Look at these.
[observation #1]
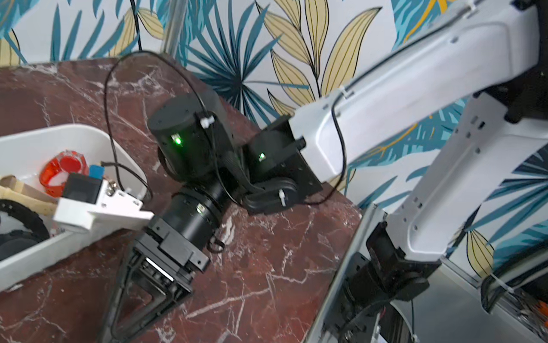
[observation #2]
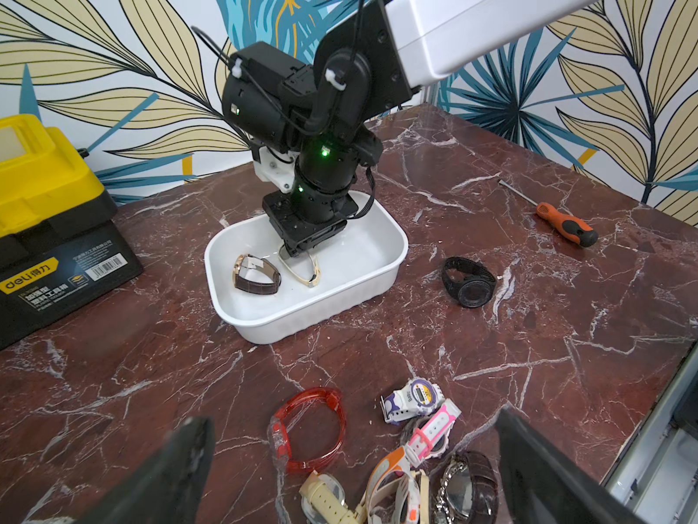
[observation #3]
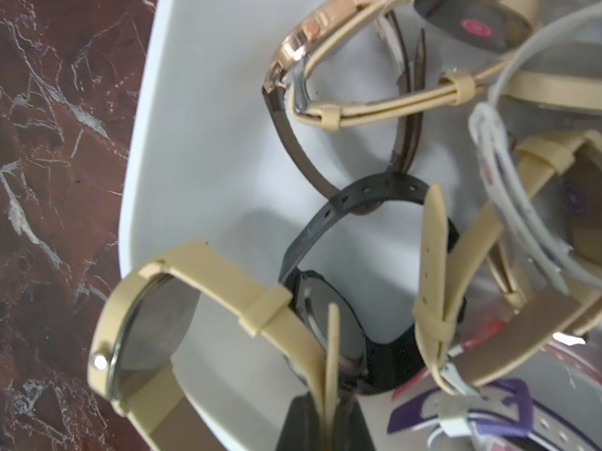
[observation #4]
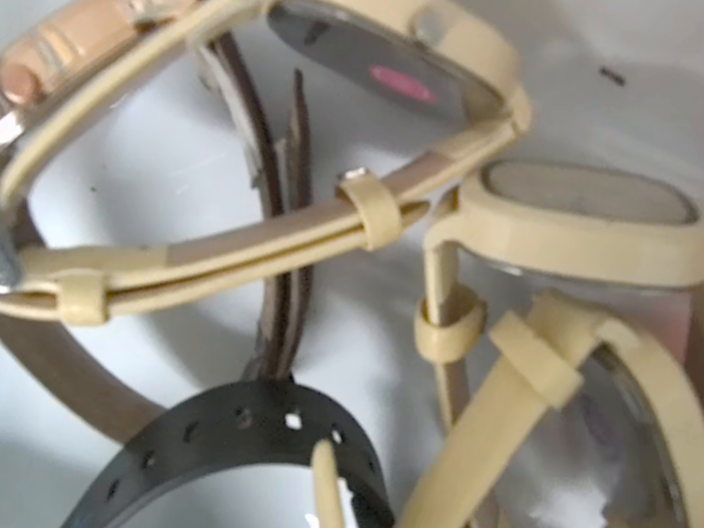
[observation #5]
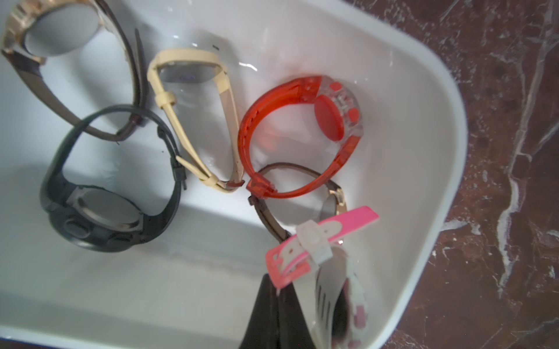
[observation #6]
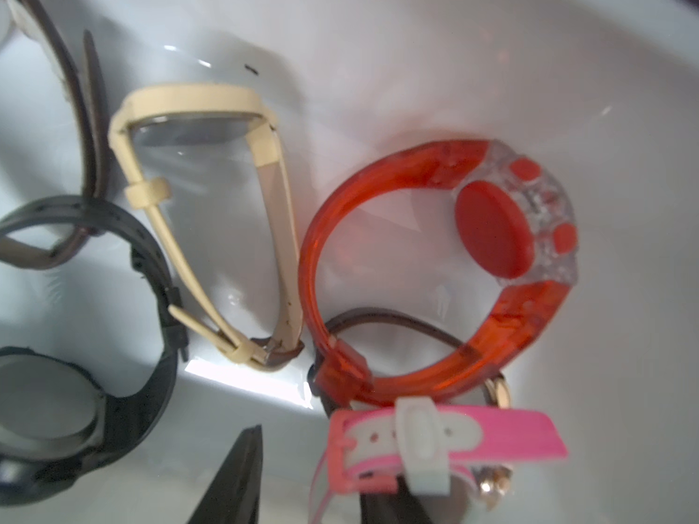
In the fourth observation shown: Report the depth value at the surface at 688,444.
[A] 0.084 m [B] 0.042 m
[A]
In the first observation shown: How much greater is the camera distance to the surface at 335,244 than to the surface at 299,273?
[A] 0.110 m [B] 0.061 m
[A]
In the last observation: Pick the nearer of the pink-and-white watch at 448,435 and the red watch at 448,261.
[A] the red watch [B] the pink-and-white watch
[B]
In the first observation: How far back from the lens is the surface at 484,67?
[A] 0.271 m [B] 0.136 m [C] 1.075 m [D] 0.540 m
[A]
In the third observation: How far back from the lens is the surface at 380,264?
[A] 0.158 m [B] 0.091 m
[A]
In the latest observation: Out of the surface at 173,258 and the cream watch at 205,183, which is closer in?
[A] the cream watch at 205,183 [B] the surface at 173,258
[B]
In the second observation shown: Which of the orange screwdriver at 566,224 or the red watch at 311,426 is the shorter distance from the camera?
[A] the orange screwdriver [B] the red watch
[B]
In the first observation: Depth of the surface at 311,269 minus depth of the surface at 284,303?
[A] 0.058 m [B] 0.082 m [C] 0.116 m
[B]
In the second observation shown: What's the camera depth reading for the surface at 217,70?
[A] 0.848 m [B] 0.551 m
[B]
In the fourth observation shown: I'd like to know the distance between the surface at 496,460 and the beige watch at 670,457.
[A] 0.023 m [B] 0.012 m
[A]
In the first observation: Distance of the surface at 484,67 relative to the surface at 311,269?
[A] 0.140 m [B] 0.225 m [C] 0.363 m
[C]
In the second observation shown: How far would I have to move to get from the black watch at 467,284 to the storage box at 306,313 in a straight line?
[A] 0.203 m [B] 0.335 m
[A]
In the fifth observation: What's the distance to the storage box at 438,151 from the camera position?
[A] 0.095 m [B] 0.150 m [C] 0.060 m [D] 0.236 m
[A]
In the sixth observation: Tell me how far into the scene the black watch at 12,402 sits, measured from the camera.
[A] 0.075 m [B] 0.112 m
[A]
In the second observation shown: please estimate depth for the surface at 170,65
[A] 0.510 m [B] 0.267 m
[A]
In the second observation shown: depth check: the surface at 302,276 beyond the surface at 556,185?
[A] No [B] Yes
[A]
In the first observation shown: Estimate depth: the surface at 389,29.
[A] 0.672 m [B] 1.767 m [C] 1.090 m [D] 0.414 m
[A]
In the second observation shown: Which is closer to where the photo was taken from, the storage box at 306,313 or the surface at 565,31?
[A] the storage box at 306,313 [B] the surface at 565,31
[A]
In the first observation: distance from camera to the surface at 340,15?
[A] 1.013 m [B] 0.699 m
[B]
